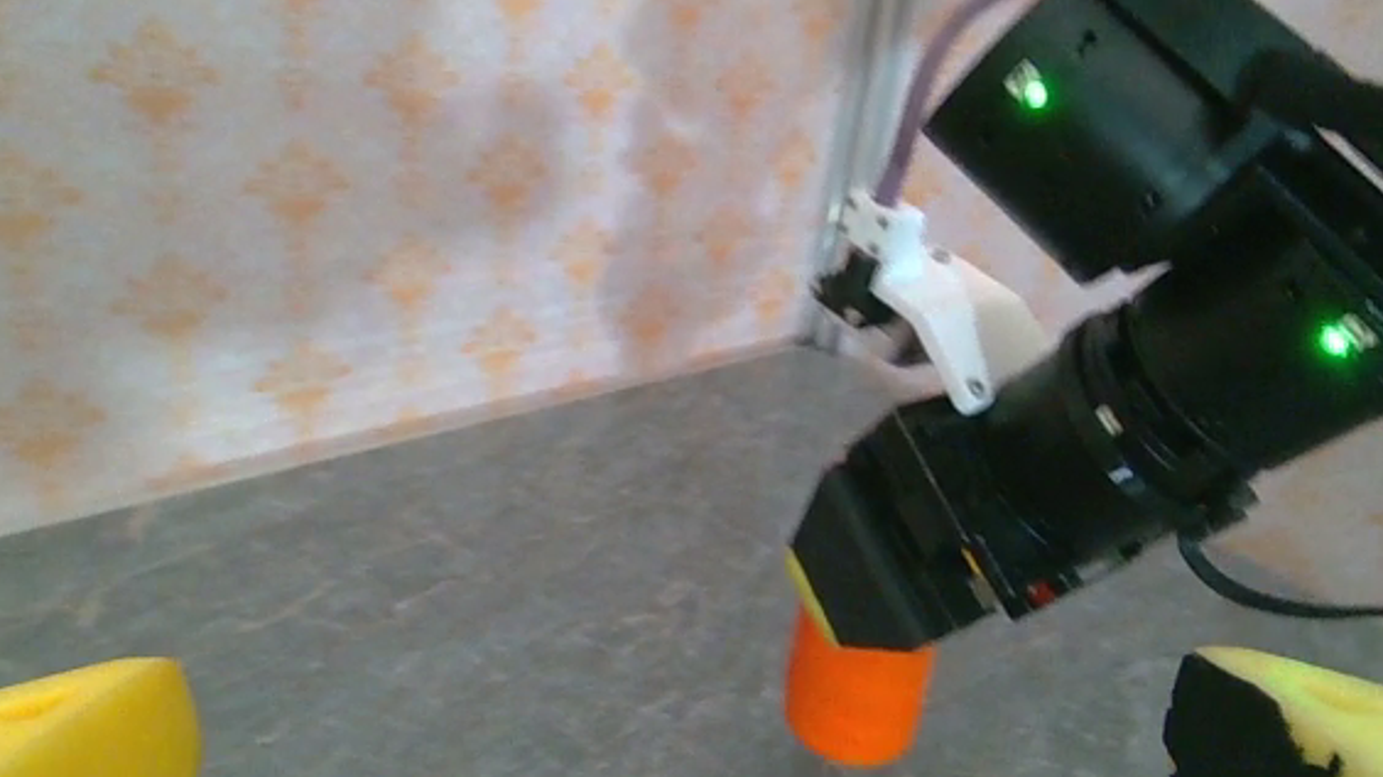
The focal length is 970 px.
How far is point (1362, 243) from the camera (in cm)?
20.8
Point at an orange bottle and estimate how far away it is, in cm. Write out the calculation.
Location: (859, 682)
Edge pixels: (787, 675), (921, 714)
Size in the image = √((921 - 787)² + (714 - 675)²) = 140 px
Actual size ≈ 5.1 cm
Distance from the camera = focal length × actual size / size in the image = 970 × 5.1 / 140 = 35.3 cm
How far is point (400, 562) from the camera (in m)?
0.505
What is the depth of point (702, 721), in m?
0.425
